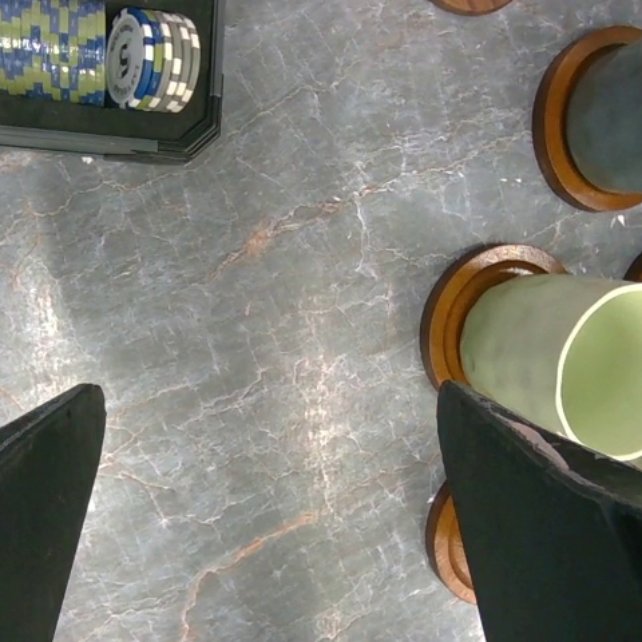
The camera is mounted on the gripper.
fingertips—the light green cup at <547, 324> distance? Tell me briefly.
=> Close to 18.6 cm.
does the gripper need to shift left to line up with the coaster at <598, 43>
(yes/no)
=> no
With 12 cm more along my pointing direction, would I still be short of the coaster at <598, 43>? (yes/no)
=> yes
